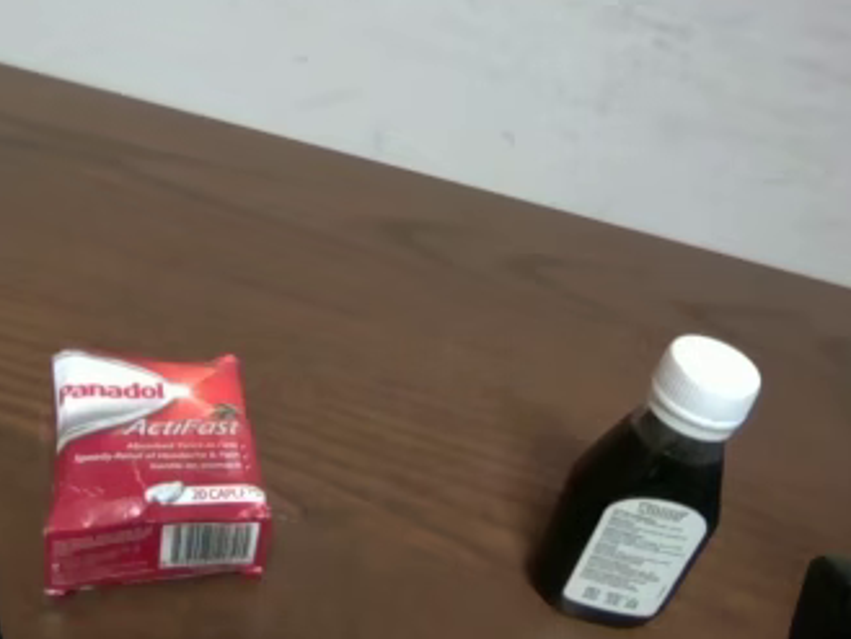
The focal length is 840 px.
If someone looks at a mirrored copy of this photo, which side, right or left, should they search for the white cap located at (707, 381)? Left.
Trimming the image upward from its lower edge, which of the bottle located at (637, 513) or the white cap located at (707, 381) is the last to be trimmed off? The white cap.
If this image were spun half a turn, would the gripper appear left of the white cap located at (707, 381)? No.
